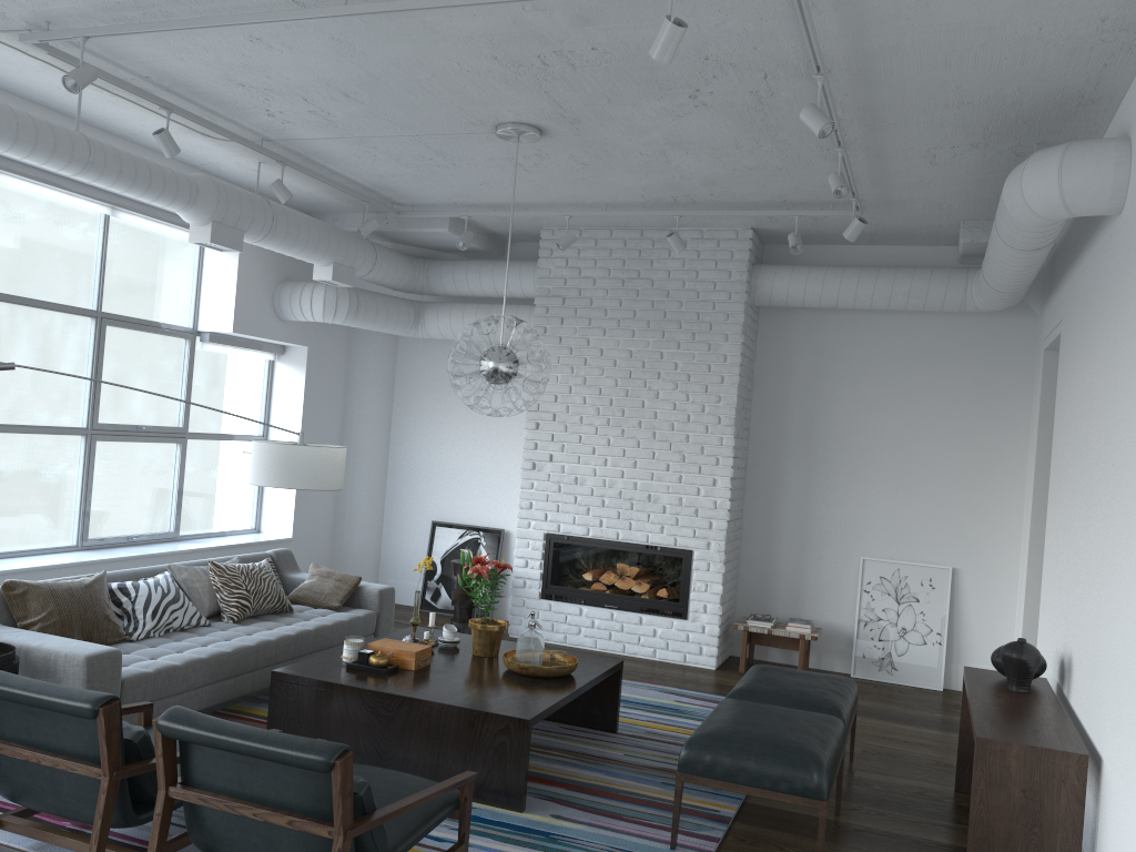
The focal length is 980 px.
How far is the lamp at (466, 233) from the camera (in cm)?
718.2
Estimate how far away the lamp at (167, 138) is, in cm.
515.7
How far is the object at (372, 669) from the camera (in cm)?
476.3
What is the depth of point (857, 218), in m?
5.773
